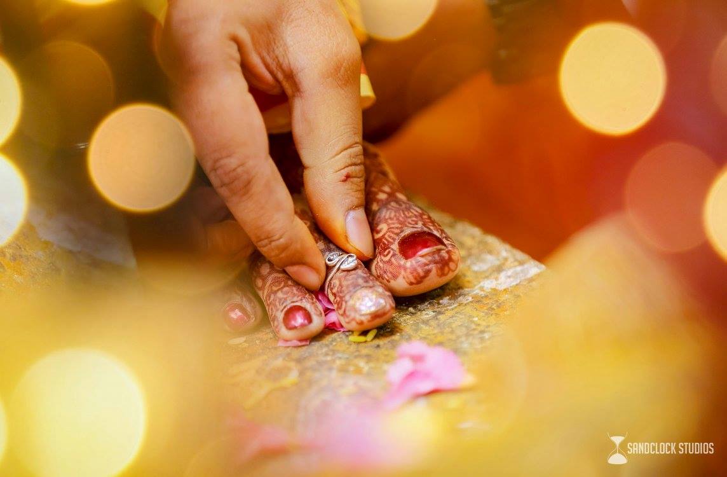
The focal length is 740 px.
Prompt: Is the pink flower petal @ (422, 372) more than 0.011 metres in width? Write 1 for yes and 0 for no.
Response: 1

Prompt: How far is the pink flower petal @ (422, 372) from me, looking through this camera? A rough figure will do.
Response: The camera is 0.26 metres from the pink flower petal @ (422, 372).

